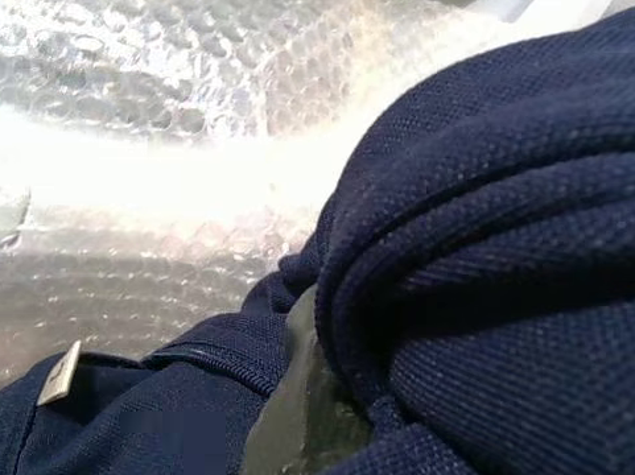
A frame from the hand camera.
Input: Tell me the distance from the viewpoint to the spot at pixel (411,128).
(A) 3.3cm
(B) 11.8cm
(C) 6.3cm
(D) 1.8cm
Output: C
Input: Tell me the distance from the viewpoint to the spot at pixel (167,375).
(A) 11.9cm
(B) 3.7cm
(C) 6.7cm
Output: A
Input: Tell me the distance from the viewpoint to the spot at pixel (445,314).
(A) 10.7cm
(B) 5.4cm
Output: B
Input: Tell me the distance from the viewpoint to the spot at pixel (123,242).
(A) 30.0cm
(B) 18.0cm
(C) 6.5cm
(D) 10.8cm
Output: B
